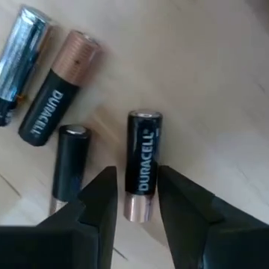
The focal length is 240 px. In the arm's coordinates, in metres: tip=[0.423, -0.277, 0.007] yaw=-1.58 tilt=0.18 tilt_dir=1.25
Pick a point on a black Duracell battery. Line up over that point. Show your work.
Black Duracell battery: pixel (141, 161)
Where the gripper would land: (135, 177)
Error right in the picture ≈ 0.003 m
Error up in the picture ≈ 0.013 m
Picture right, in the arm's axes = (cos(yaw), sin(yaw)) = (cos(-1.58), sin(-1.58)) = (-0.009, -1.000)
Picture up, in the arm's axes = (-sin(yaw), cos(yaw)) = (1.000, -0.009)
Move = error right × picture right + error up × picture up = 0.003 × (-0.009, -1.000) + 0.013 × (1.000, -0.009) = (0.013, -0.003) m
New position = tip + move = (0.423, -0.277) + (0.013, -0.003) = (0.436, -0.280) m
Length of the move = √(0.013² + (-0.003)²) = 0.013 m
Lined up before the move (within 0.02 m)? 0.013 < 0.02, so yes
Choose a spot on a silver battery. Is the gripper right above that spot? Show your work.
Silver battery: pixel (14, 66)
Where the gripper would land: (135, 177)
Error right in the picture ≈ -0.044 m
Error up in the picture ≈ 0.049 m
Picture right, in the arm's axes = (cos(yaw), sin(yaw)) = (cos(-1.58), sin(-1.58)) = (-0.009, -1.000)
Picture up, in the arm's axes = (-sin(yaw), cos(yaw)) = (1.000, -0.009)
Move = error right × picture right + error up × picture up = -0.044 × (-0.009, -1.000) + 0.049 × (1.000, -0.009) = (0.049, 0.044) m
New position = tip + move = (0.423, -0.277) + (0.049, 0.044) = (0.472, -0.233) m
Length of the move = √(0.049² + 0.044²) = 0.066 m
Lined up (within 0.02 m)? 0.066 ≥ 0.02, so no
